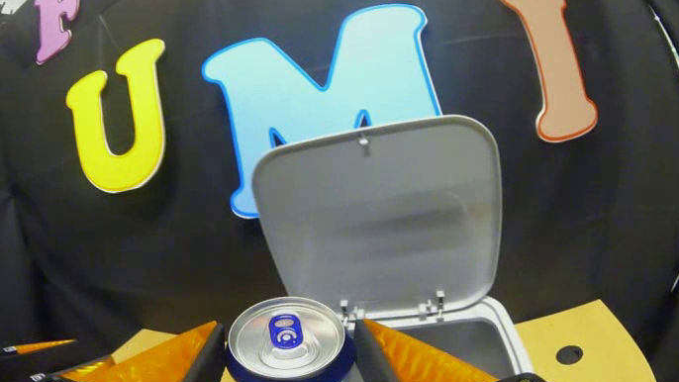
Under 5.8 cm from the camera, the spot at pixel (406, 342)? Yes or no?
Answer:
No
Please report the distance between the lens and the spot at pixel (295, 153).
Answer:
Approx. 19.6 cm
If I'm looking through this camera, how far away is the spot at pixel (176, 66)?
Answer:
Approx. 42.4 cm
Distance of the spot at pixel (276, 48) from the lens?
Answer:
Approx. 38.0 cm
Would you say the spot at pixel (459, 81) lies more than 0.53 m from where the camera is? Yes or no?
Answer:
No
